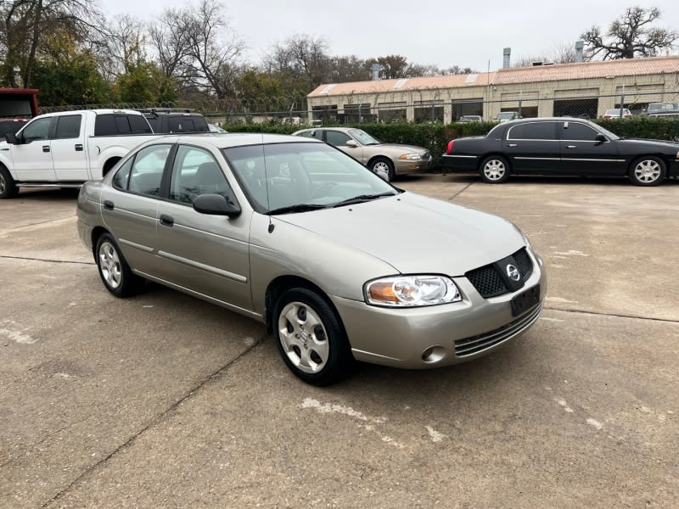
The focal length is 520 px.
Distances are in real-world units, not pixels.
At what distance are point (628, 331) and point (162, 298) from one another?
13.3ft

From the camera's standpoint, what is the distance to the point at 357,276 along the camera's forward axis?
287cm

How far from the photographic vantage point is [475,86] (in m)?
40.1

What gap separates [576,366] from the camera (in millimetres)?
3441

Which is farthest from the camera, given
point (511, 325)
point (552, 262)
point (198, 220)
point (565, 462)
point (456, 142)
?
point (456, 142)

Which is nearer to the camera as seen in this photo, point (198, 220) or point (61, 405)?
point (61, 405)

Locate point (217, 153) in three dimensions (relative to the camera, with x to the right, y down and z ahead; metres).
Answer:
(-0.92, -0.77, 3.92)

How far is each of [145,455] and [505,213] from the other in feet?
23.9

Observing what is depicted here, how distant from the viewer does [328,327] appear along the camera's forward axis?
9.90 ft

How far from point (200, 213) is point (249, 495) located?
6.60 ft

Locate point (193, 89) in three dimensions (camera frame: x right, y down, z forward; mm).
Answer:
(-14810, -16699, 52562)

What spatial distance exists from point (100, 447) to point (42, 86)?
29.7 metres

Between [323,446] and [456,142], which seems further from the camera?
[456,142]

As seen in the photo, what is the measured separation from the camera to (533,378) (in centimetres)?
331

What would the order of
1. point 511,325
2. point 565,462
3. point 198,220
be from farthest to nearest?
point 198,220
point 511,325
point 565,462

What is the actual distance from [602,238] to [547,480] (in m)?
5.16

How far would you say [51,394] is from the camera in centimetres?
329

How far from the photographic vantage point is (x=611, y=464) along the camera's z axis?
2484mm

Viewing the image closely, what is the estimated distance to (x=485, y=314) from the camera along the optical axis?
2.88 meters

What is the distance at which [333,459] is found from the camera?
2.59 meters

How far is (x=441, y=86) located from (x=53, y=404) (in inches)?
1661

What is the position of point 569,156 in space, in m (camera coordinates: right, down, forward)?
(5.20, -2.22, 11.77)

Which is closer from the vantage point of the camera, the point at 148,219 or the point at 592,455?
the point at 592,455
